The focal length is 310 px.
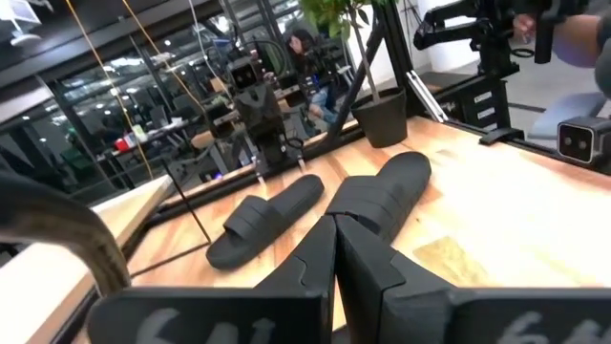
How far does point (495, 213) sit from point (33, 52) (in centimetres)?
510.5

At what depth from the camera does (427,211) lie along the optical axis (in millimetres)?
413

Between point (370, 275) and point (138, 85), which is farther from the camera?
point (138, 85)

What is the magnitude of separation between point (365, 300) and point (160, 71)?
4439mm

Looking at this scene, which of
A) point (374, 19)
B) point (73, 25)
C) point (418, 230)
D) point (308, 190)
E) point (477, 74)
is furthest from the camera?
point (73, 25)

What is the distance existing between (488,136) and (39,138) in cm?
510.6

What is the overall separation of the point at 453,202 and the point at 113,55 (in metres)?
4.504

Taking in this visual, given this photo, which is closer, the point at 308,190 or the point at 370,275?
the point at 370,275

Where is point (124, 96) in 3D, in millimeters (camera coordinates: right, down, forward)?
(-2332, -1008, 3907)

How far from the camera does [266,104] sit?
55.3cm

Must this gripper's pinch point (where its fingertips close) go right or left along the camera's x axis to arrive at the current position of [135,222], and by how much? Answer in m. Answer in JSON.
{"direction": "left", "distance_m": 0.219}

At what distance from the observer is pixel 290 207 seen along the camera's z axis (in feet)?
1.706

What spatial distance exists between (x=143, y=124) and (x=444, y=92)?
4116 mm

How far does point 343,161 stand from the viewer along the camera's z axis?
2.255 feet

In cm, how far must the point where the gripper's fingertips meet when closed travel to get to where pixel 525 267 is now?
26.5

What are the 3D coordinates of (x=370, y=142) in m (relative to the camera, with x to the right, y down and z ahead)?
(0.139, -0.071, 0.682)

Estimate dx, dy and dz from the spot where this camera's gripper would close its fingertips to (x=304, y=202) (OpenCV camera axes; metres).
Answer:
(-0.016, 0.027, 0.424)

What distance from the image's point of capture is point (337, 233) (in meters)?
0.087

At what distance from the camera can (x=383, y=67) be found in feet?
2.504

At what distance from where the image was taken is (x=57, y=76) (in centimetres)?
377.4

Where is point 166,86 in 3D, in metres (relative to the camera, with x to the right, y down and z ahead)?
(-1.803, -1.133, 3.931)

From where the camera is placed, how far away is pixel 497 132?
1.676 ft

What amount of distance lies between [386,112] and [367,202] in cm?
30.6

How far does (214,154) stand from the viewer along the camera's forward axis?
86.68 inches

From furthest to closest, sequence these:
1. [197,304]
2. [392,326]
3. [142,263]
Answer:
[142,263] > [392,326] > [197,304]

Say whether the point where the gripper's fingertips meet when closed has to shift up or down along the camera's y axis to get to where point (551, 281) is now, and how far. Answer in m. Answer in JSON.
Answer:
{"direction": "down", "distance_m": 0.071}

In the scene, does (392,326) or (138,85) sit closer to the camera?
(392,326)
